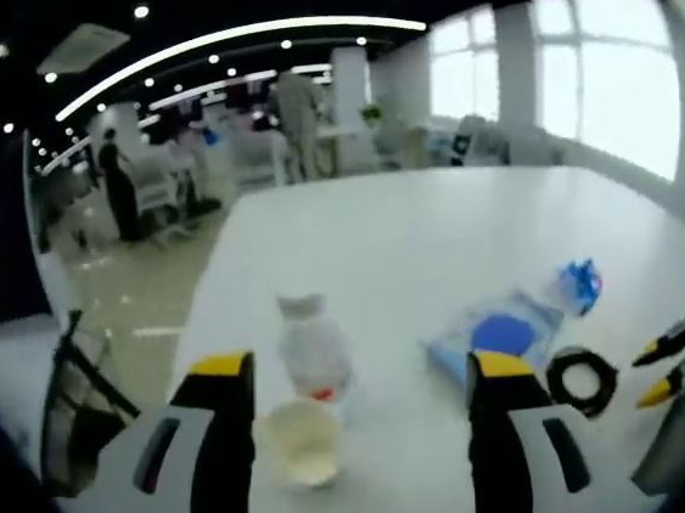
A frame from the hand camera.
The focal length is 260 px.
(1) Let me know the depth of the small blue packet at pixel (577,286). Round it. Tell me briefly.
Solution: Roughly 0.3 metres from the viewpoint.
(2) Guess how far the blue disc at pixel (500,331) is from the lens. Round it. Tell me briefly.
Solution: 0.3 metres, roughly.
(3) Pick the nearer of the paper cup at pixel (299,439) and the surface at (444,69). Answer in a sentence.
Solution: The paper cup at pixel (299,439) is the nearer one.
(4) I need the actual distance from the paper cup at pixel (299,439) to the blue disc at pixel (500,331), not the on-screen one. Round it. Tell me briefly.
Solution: Best guess: 0.3 metres.
